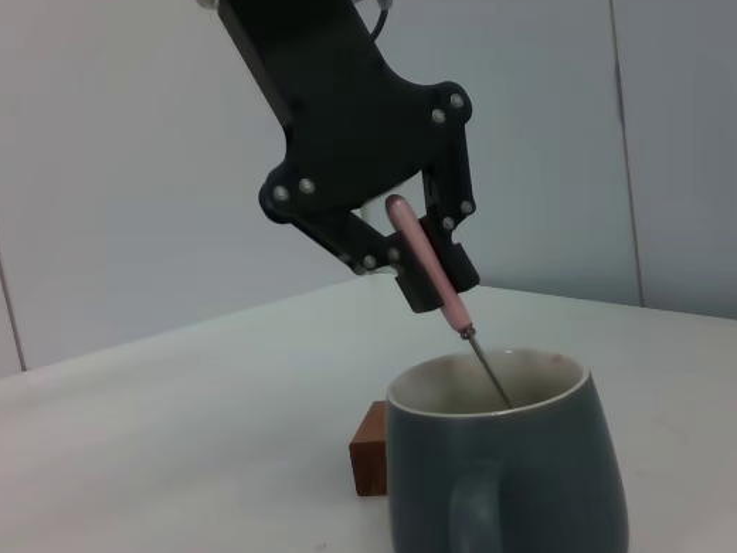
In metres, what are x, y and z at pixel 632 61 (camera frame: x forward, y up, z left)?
(0.713, 0.180, -0.221)

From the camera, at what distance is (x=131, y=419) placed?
2.134 ft

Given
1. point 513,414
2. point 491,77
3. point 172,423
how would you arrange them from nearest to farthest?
1. point 513,414
2. point 172,423
3. point 491,77

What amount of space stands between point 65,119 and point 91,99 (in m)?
0.03

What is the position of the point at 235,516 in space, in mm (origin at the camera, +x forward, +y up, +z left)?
(462, -127, 70)

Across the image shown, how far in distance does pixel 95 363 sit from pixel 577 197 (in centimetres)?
48.4

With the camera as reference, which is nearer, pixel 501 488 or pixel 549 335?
pixel 501 488

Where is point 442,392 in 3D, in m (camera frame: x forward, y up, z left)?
(0.365, -0.049, -0.032)

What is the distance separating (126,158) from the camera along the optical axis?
2.865 feet

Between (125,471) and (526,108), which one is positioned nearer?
(125,471)

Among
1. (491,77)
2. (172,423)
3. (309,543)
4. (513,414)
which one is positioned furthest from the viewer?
(491,77)

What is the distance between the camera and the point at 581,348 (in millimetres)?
656

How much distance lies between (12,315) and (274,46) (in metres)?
0.60

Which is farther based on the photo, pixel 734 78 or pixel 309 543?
pixel 734 78

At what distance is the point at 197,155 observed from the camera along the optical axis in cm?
91.6

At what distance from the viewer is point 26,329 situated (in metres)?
0.84

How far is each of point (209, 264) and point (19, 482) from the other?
0.41 metres

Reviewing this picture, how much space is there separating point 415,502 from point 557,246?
55.3 centimetres

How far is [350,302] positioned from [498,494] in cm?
64.6

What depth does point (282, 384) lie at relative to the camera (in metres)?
0.68

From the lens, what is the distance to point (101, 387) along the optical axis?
29.42 inches

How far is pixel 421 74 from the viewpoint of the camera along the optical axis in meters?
0.92

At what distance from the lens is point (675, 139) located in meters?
0.70
